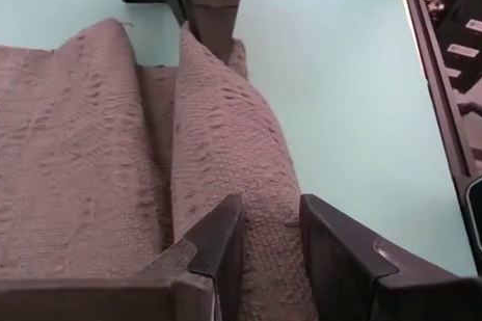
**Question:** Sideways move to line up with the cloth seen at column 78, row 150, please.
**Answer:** 9.5 centimeters to the left, roughly.

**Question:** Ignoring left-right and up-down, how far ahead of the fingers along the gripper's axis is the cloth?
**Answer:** The cloth is 6.9 centimeters ahead.

